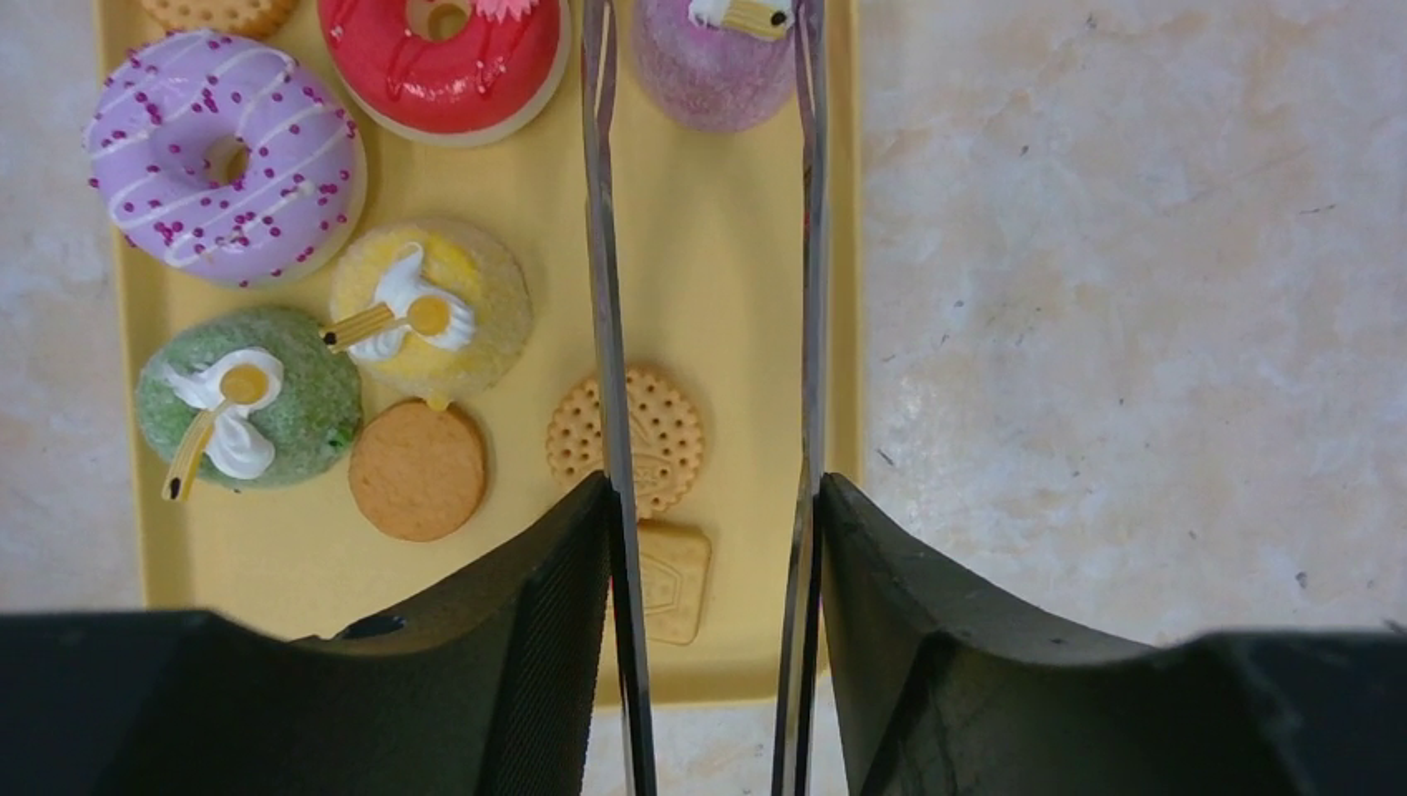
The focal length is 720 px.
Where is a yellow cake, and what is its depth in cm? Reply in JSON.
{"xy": [432, 305], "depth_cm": 19.0}
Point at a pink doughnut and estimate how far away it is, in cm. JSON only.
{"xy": [208, 98], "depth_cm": 18.8}
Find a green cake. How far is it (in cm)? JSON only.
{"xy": [306, 423], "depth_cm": 20.2}
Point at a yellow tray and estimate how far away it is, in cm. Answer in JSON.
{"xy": [271, 556], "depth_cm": 22.7}
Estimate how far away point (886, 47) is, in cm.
23.0
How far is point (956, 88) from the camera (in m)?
0.232
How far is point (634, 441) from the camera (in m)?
0.220
